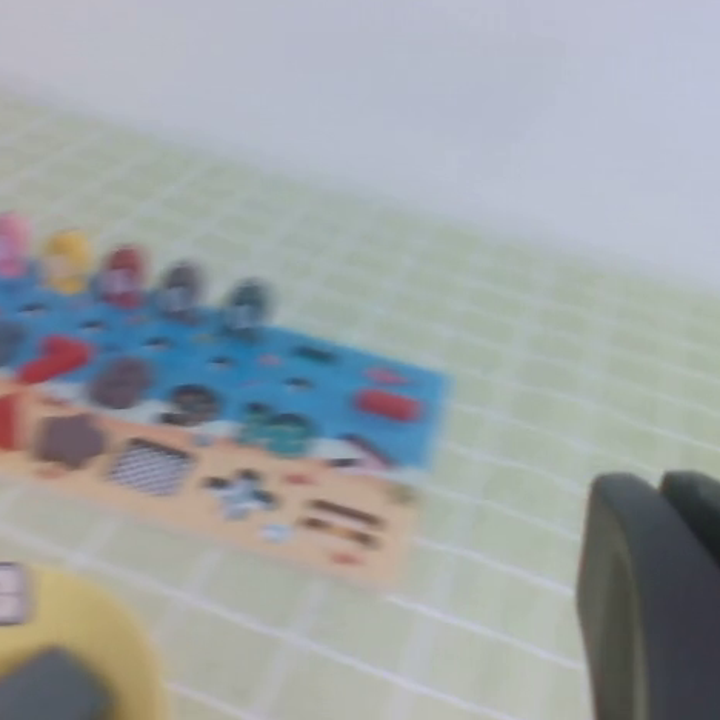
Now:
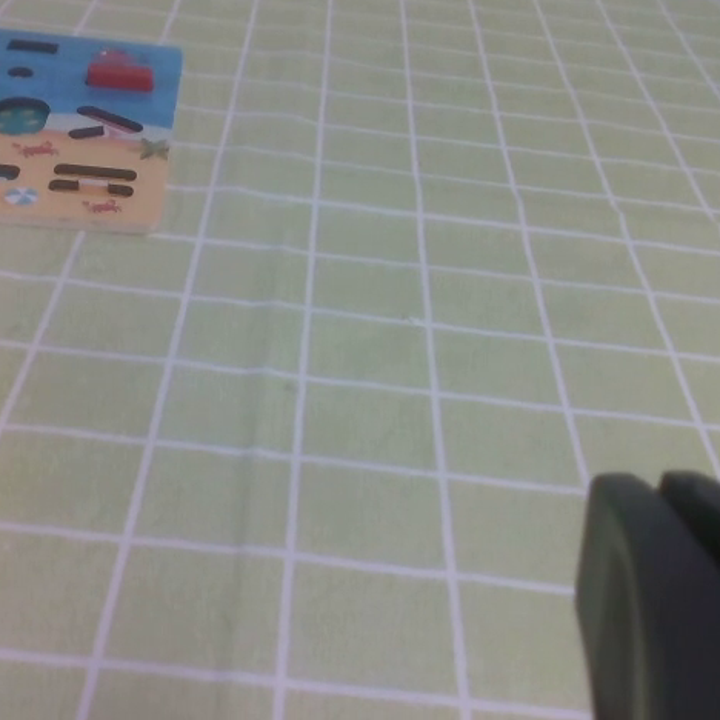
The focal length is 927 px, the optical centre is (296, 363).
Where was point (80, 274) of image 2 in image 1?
[311, 635]
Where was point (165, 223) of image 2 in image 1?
[401, 587]
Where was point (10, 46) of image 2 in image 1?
[295, 352]
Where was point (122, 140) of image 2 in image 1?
[377, 478]
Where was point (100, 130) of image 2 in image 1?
[359, 462]
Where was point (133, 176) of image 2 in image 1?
[380, 523]
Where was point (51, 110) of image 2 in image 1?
[319, 431]
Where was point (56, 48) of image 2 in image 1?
[335, 359]
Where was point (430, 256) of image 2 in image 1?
hidden
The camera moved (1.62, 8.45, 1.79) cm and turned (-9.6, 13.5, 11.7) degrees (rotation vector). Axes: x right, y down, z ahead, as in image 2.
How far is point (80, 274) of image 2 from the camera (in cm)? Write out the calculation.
Match in image 1: (311, 635)
Lens distortion: small
Without the rotation = (311, 635) rotated by (9.6, -13.5, -11.7) degrees = (133, 490)
Parallax in y = 490 - 274 = 216 px
Pixels from centre = 490 - 363 = 127 px
Depth = (focal length · move down - pixels from centre · move ahead) / parallax = (927 · 8.45 - 127 · 1.79) / 216 = (7833.15 - 227.33) / 216 = 7605.82 / 216 = 35.2 cm
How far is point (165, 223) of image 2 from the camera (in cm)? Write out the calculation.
Match in image 1: (401, 587)
Lens distortion: small
Without the rotation = (401, 587) rotated by (9.6, -13.5, -11.7) degrees = (209, 424)
Parallax in y = 424 - 223 = 201 px
Pixels from centre = 424 - 363 = 61 px
Depth = (focal length · move down - pixels from centre · move ahead) / parallax = (927 · 8.45 - 61 · 1.79) / 201 = (7833.15 - 109.19) / 201 = 7723.96 / 201 = 38.4 cm
